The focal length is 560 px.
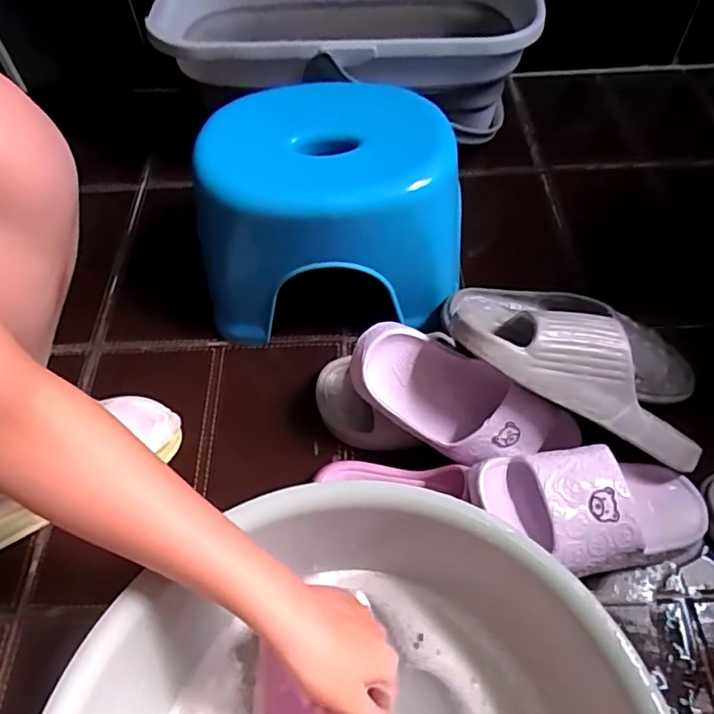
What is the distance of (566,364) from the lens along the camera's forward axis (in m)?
0.474

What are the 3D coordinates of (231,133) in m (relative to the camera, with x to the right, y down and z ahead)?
(-0.134, -0.238, 0.596)

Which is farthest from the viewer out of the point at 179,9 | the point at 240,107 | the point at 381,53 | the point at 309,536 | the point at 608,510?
the point at 179,9

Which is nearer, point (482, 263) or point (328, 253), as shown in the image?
point (328, 253)

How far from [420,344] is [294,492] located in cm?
19.4

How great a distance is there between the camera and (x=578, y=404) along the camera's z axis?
0.479 m

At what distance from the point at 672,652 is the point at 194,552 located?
421 mm

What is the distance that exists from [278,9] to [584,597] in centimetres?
91.0

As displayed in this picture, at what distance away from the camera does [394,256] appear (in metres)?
0.595

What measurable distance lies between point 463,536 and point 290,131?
460 mm

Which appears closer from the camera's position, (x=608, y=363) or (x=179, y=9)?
(x=608, y=363)

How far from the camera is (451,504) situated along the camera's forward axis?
0.410m

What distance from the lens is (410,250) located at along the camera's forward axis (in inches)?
23.95

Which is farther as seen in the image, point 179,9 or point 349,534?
point 179,9

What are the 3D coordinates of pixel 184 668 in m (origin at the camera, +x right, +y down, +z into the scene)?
(-0.144, 0.260, 0.462)

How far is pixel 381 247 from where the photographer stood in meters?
0.576

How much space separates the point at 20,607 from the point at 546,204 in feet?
2.703

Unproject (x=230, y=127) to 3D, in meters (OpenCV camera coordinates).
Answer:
(-0.136, -0.247, 0.601)

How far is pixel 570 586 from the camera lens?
38.3 centimetres

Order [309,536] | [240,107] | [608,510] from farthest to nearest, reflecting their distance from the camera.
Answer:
[240,107] > [309,536] > [608,510]

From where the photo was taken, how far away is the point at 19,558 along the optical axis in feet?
1.784

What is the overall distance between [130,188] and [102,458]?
65.5 cm

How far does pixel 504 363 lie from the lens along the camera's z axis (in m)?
0.469
